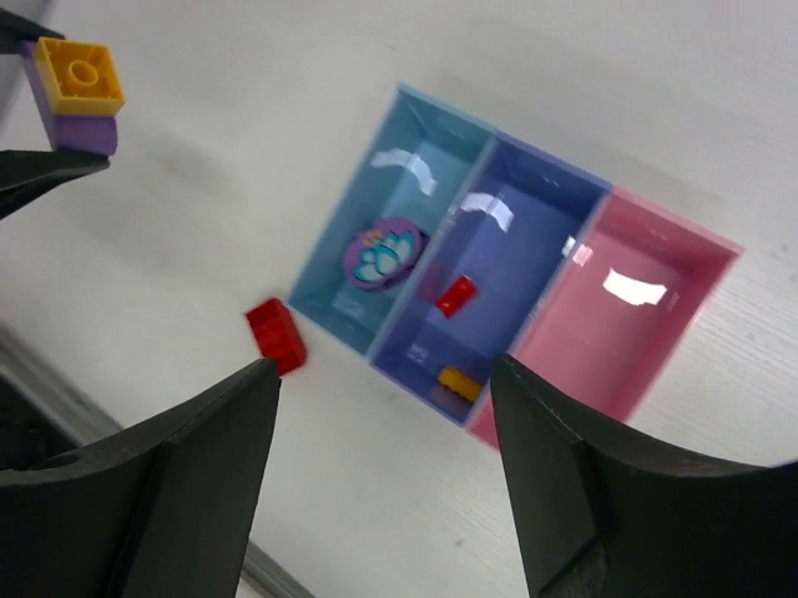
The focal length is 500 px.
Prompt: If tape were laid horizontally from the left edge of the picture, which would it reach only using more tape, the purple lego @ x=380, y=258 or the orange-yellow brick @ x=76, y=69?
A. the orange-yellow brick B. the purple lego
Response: B

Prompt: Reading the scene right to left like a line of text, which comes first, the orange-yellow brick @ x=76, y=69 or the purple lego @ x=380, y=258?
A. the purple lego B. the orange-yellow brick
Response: A

